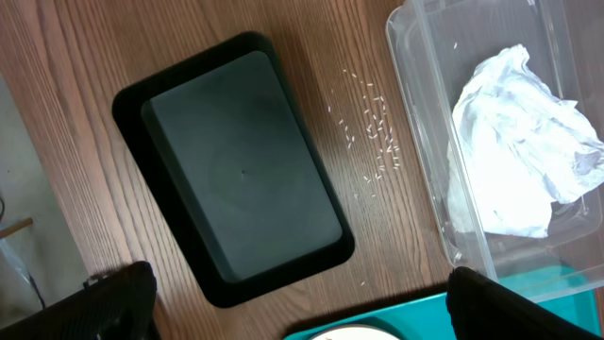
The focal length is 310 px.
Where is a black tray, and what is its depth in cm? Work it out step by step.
Pixel: (267, 244)
Edge pixels: (184, 60), (280, 286)
Apparent size = sqrt((280 - 184)**2 + (286 - 60)**2) = 246 px
Actual size ~ 28.5 cm
Depth = focal length * actual size / apparent size = 310 * 28.5 / 246 = 35.9 cm
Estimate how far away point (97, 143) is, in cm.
37.3
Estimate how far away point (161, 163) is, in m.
0.372
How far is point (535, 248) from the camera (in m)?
0.377
